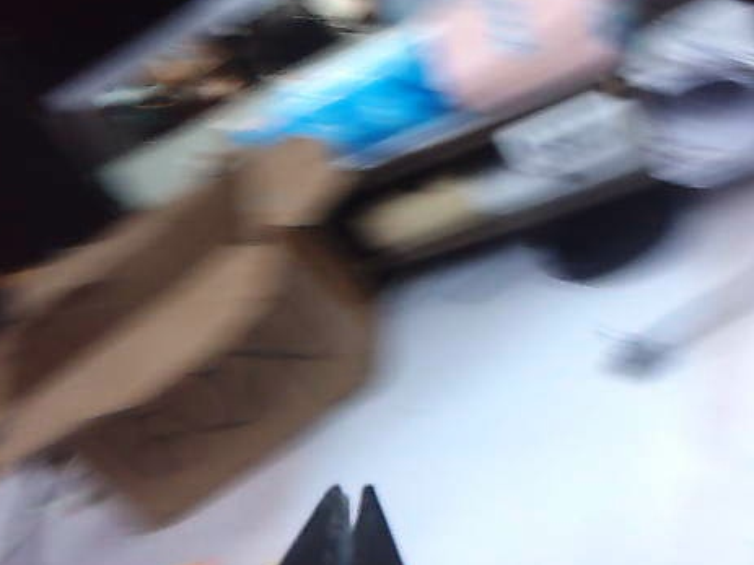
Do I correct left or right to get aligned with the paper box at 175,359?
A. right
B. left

B

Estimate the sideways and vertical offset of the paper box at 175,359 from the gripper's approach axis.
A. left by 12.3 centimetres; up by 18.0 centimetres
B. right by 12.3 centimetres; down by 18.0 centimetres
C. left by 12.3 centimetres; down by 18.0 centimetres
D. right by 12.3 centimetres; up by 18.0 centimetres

C

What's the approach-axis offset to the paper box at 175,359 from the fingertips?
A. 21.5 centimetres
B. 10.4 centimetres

A

